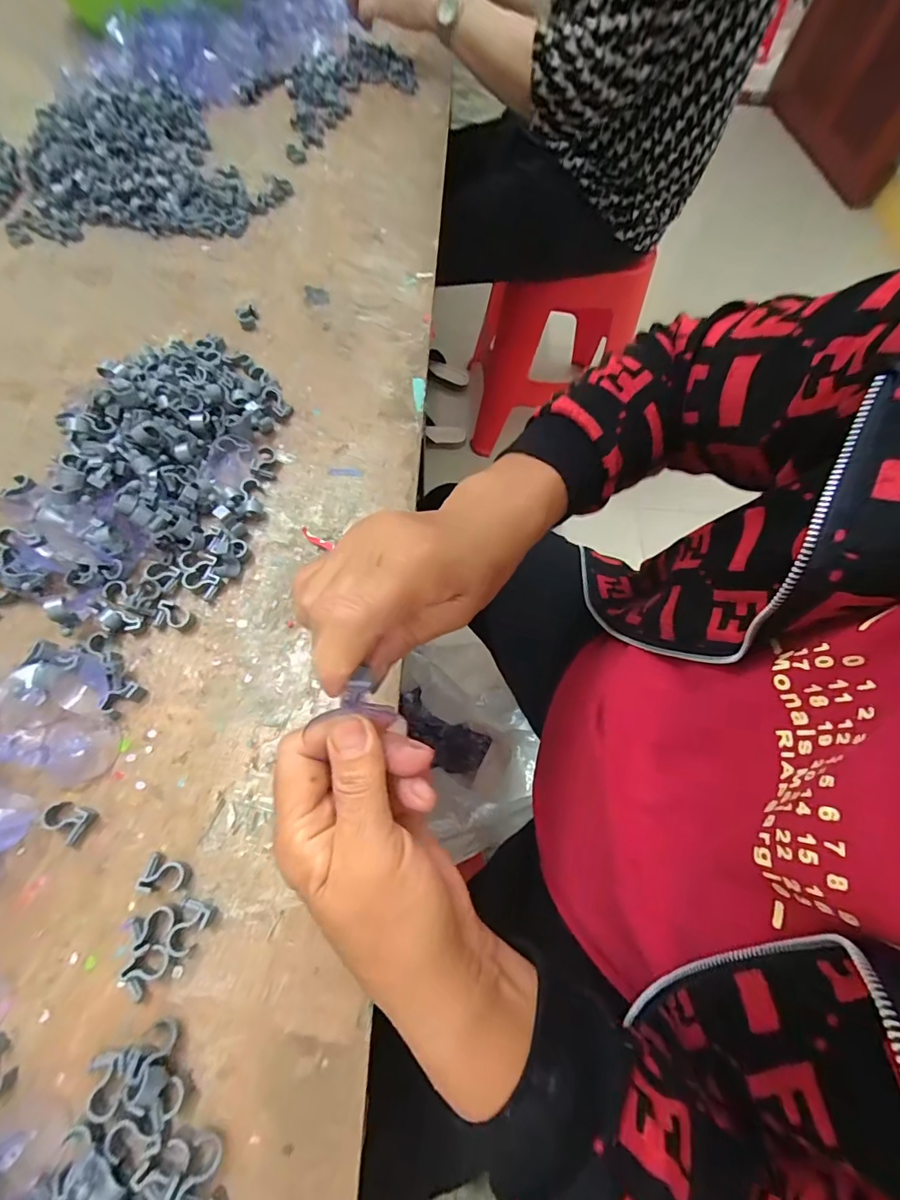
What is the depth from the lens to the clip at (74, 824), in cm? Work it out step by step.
Edge pixels: (49, 806), (86, 836)
Real size across the line of sight ≈ 2.8 cm
Size in pixels = √((86 - 49)² + (836 - 806)²) = 48 px
Focal length ≈ 470 px
Depth = focal length · real size / size in pixels = 470 · 2.8 / 48 = 27.4 cm
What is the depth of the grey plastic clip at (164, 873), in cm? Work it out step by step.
Edge pixels: (138, 879), (191, 879)
Real size across the line of sight ≈ 3.1 cm
Size in pixels = 191 - 138 = 53 px
Depth = focal length · real size / size in pixels = 470 · 3.1 / 53 = 27.5 cm
